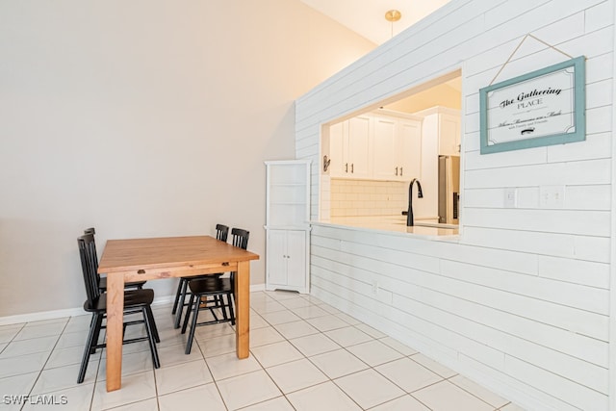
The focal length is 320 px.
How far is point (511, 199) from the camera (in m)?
1.935
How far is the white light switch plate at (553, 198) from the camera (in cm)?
174.1
